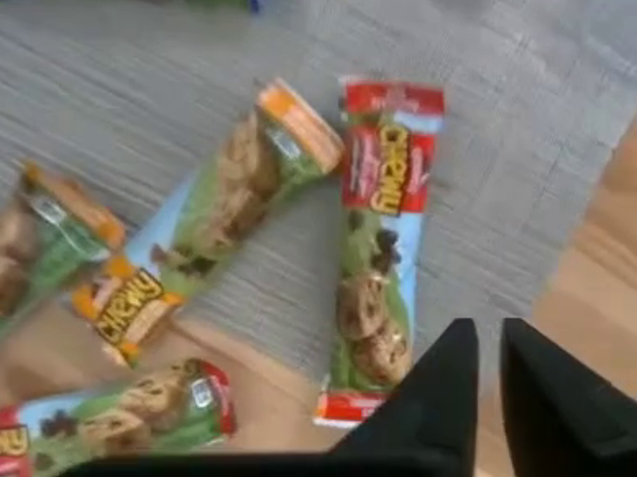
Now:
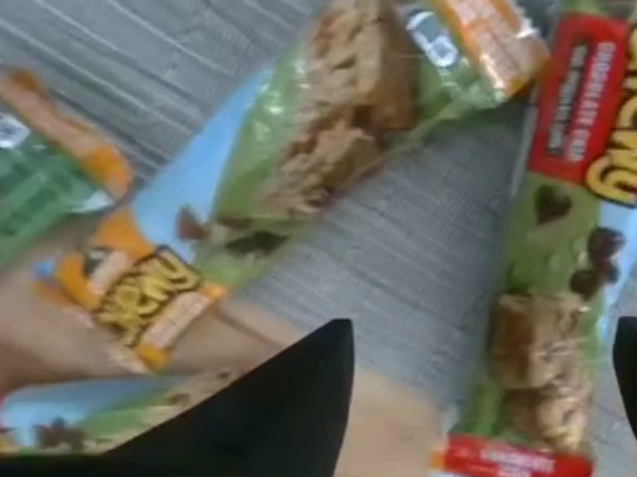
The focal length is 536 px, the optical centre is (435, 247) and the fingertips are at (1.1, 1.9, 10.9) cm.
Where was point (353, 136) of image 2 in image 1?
[247, 196]
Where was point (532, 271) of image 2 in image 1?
[352, 261]
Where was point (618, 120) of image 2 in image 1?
[380, 172]
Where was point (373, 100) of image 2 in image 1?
[256, 175]
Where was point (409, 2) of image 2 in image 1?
[272, 128]
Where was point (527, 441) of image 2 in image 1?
[373, 382]
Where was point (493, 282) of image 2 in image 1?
[337, 278]
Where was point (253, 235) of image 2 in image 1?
[194, 259]
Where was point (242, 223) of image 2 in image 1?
[188, 251]
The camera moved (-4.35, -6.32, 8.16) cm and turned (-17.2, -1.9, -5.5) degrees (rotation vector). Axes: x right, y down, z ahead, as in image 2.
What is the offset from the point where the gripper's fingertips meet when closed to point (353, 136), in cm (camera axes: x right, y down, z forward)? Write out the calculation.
Same point in image 1: (247, 196)
Lens distortion: small
Without the rotation = (247, 196) rotated by (17.2, 1.9, 5.5) degrees = (266, 6)
Shift in y = 6 - 136 = -130 px
Pixels from centre = 6 - 247 = -241 px
Depth = (focal length * move down - pixels from centre * move ahead) / shift = (536 * (-6.32) - (-241) * 8.16) / (-130) = (-3387.52 - (-1966.56)) / (-130) = -1420.96 / (-130) = 10.9 cm
Right of the camera = (x - centre x) * depth / focal length = (353 - 435) * 10.9 / 536 = -1.7 cm
Down from the camera = (y - centre y) * depth / focal length = (136 - 247) * 10.9 / 536 = -2.3 cm
From the fingertips = (right, down, depth) - fingertips = (-1.7, -2.3, 10.9) - (1.1, 1.9, 10.9) = (-2.8, -4.2, 0.0) cm
Between the fingers? no
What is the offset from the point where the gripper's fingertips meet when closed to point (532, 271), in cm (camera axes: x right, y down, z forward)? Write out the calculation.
Same point in image 1: (352, 261)
Lens distortion: small
Without the rotation = (352, 261) rotated by (17.2, 1.9, 5.5) degrees = (374, 89)
Shift in y = 89 - 271 = -182 px
Pixels from centre = 89 - 247 = -158 px
Depth = (focal length * move down - pixels from centre * move ahead) / shift = (536 * (-6.32) - (-158) * 8.16) / (-182) = (-3387.52 - (-1289.28)) / (-182) = -2098.24 / (-182) = 11.5 cm
Right of the camera = (x - centre x) * depth / focal length = (532 - 435) * 11.5 / 536 = 2.1 cm
Down from the camera = (y - centre y) * depth / focal length = (271 - 247) * 11.5 / 536 = 0.5 cm
From the fingertips = (right, down, depth) - fingertips = (2.1, 0.5, 11.5) - (1.1, 1.9, 10.9) = (1.0, -1.4, 0.6) cm
Between the fingers? maybe
